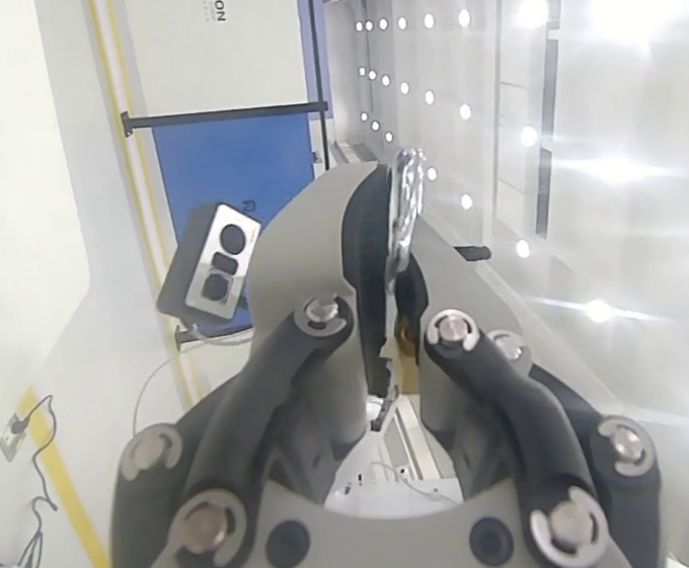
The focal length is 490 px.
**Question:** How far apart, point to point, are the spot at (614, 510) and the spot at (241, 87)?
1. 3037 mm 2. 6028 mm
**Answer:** 1

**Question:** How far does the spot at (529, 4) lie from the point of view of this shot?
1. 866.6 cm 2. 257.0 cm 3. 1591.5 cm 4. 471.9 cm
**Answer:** 4

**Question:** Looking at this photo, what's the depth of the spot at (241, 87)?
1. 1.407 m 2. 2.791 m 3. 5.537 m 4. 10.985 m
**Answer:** 2

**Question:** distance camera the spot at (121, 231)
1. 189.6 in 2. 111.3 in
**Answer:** 2

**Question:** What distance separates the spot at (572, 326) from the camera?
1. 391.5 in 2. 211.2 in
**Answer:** 2

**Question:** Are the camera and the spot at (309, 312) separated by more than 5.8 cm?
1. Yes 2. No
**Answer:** 1

